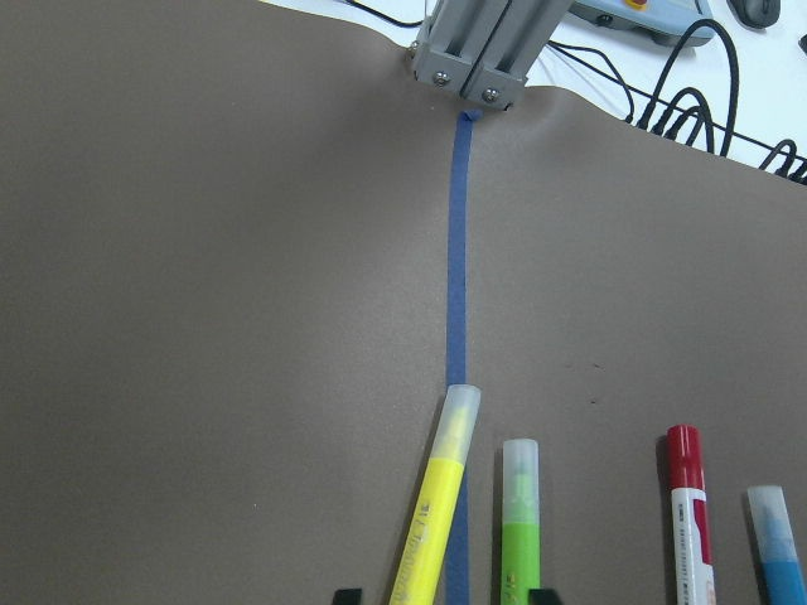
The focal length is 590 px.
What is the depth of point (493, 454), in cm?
26.2
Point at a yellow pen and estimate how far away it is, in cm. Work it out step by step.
Location: (426, 538)
Endpoints: (420, 492), (455, 501)
Apparent size = sqrt((455 - 420)**2 + (501 - 492)**2) = 36 px
Physical size ~ 1.5 cm
Depth = focal length * physical size / apparent size = 590 * 1.5 / 36 = 24.6 cm
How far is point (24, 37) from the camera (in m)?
0.28
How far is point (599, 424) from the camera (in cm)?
28.7
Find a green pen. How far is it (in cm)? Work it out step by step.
Location: (520, 479)
Endpoints: (502, 521), (539, 521)
Apparent size = 539 - 502 = 37 px
Physical size ~ 1.5 cm
Depth = focal length * physical size / apparent size = 590 * 1.5 / 37 = 23.9 cm
